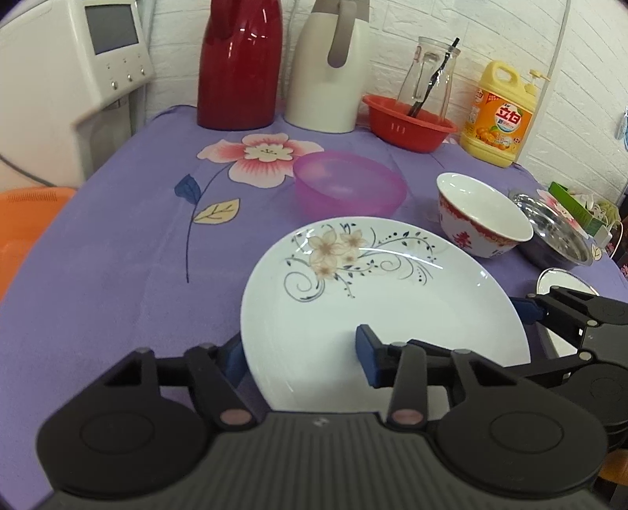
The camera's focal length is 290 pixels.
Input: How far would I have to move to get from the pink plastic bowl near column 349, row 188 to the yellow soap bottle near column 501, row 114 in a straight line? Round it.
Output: 18 in
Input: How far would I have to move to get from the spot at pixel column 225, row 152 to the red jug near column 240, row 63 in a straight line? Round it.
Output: 6 in
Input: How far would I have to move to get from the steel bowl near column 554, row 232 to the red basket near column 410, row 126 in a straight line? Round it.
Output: 11 in
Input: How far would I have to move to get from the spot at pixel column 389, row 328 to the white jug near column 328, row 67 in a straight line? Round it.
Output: 15 in
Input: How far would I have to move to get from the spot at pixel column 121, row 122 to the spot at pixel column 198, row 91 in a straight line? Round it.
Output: 9 in
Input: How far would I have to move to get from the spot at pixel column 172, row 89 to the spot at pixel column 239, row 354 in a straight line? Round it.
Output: 24 in
